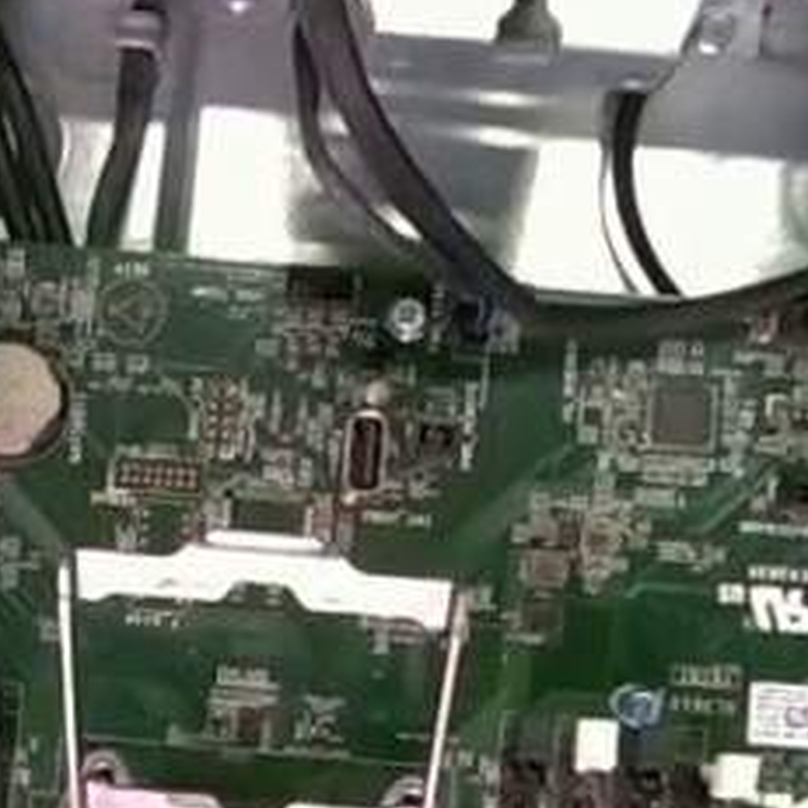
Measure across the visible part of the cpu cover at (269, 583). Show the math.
Real size ≈ 6.8 cm
Opposite edges: (77, 566), (450, 599)
Size in pixels = sqrt((450 - 77)^2 + (599 - 566)^2) = 374 px
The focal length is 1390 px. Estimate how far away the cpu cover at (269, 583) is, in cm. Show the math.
Distance = focal length * real size / size in pixels = 1390 * 6.8 / 374 = 25.3 cm
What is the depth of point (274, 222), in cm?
27.0
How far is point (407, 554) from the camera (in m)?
0.253
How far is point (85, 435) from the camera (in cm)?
25.4
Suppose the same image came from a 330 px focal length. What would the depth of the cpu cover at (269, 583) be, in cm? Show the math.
Distance = focal length * real size / size in pixels = 330 * 6.8 / 374 = 6.0 cm
